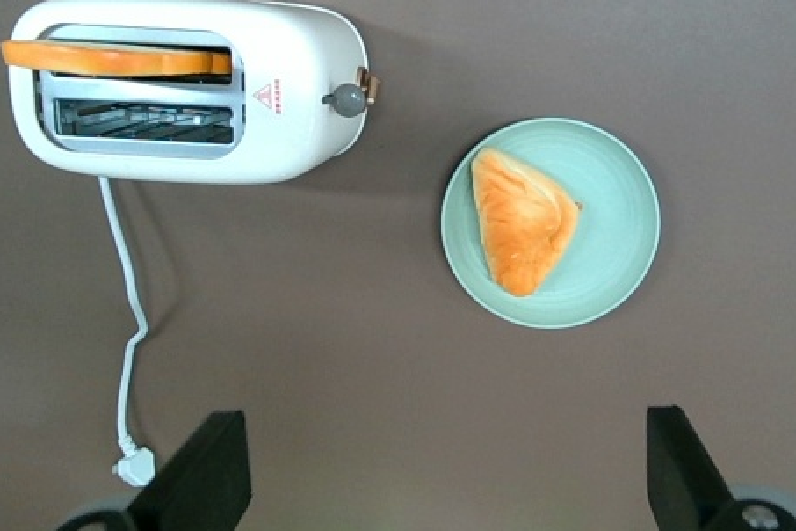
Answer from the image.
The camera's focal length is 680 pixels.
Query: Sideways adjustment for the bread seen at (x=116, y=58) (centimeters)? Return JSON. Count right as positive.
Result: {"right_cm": -22.2}
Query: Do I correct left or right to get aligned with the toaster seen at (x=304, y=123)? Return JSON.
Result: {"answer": "left"}
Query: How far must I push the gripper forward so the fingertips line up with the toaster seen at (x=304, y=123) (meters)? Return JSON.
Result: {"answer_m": 0.325}
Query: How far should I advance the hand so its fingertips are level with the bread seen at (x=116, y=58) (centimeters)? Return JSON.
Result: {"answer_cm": 26.6}
